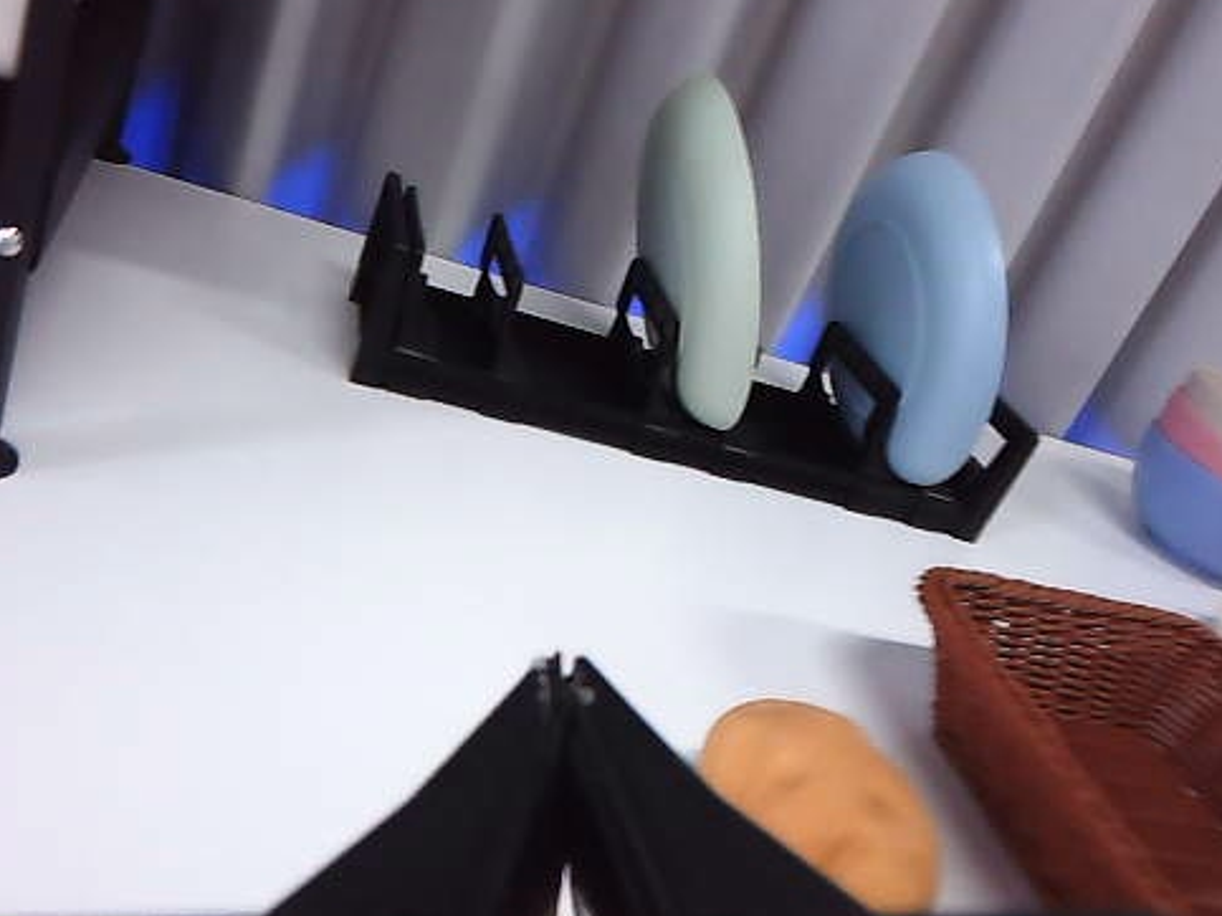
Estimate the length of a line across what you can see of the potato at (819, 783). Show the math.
True size ≈ 8.2 cm
Opposite edges: (727, 714), (939, 873)
Size in pixels = √((939 − 727)² + (873 − 714)²) = 265 px
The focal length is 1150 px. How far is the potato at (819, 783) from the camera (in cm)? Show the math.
Depth = focal length × true size ÷ size in pixels = 1150 × 8.2 ÷ 265 = 35.6 cm
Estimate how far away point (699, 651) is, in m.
0.509
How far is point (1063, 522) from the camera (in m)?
0.819
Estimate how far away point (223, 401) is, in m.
0.538
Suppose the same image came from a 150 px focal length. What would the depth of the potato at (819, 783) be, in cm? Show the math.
Depth = focal length × true size ÷ size in pixels = 150 × 8.2 ÷ 265 = 4.6 cm
